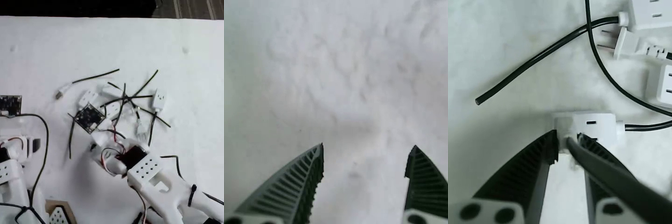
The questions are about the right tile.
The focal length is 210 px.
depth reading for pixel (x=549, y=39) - 6.6 inches
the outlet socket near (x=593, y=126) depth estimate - 6.0 inches
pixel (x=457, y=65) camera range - 6.5 inches
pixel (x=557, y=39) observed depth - 6.6 inches
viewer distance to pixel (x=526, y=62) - 6.4 inches
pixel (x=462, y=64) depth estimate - 6.5 inches
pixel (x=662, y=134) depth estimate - 6.3 inches
